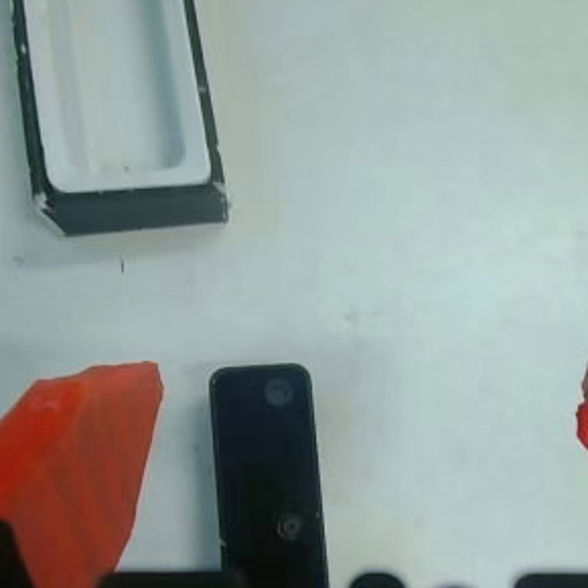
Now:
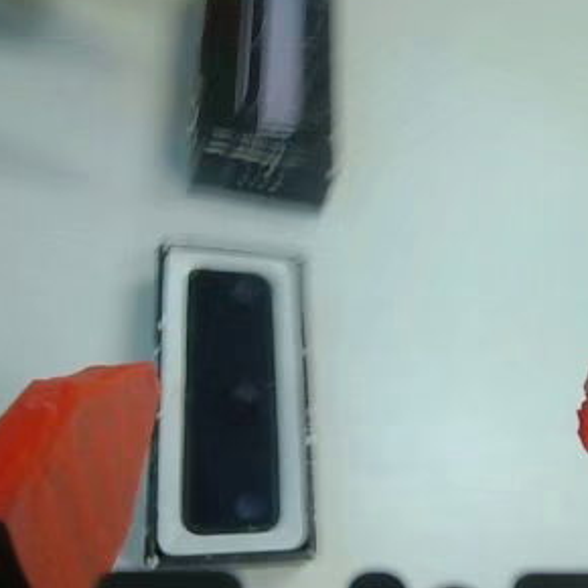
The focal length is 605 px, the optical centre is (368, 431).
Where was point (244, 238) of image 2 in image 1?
out of view
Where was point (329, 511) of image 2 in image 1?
[253, 166]
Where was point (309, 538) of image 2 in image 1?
[213, 175]
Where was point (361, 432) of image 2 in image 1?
[283, 73]
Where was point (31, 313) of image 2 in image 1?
out of view
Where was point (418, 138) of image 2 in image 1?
out of view
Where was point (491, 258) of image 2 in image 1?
out of view
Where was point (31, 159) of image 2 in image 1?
out of view
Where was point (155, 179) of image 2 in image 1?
out of view
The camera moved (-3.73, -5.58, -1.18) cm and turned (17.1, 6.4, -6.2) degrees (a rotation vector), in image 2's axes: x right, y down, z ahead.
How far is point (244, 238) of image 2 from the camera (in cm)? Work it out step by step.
In image 1: out of view, so can't triangulate
Estimated depth ≈ 23.4 cm
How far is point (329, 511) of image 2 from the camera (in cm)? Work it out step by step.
In image 1: (253, 166)
Lens distortion: small
With the camera's turn undone = (253, 166) rotated by (-17.1, -6.4, 6.2) degrees = (212, 344)
Disparity in y = 344 - 511 = -167 px
Pixels from centre = 344 - 431 = -87 px
Depth = (focal length * move down - pixels from centre * move ahead) / disparity = (605 * (-5.58) - (-87) * (-1.18)) / (-167) = (-3375.9 - 102.66) / (-167) = -3478.56 / (-167) = 20.8 cm
